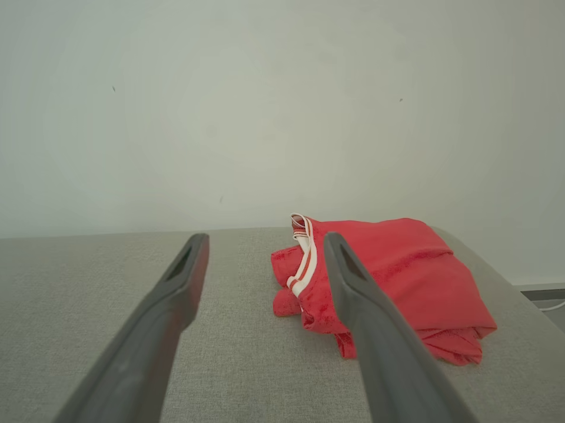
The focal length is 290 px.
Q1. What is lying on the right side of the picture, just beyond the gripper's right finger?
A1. A crumpled red piece of fabric

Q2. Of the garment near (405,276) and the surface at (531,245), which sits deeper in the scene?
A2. the surface at (531,245)

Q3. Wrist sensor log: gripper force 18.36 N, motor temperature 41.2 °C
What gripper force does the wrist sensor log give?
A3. 18.36 N

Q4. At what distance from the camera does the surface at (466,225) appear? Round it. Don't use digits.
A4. seventy centimetres

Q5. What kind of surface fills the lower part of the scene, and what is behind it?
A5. It is a flat grey surface with a plain pale wall behind it.

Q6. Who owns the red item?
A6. Can't tell from the photo

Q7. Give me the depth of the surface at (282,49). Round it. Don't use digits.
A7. fifty-two centimetres

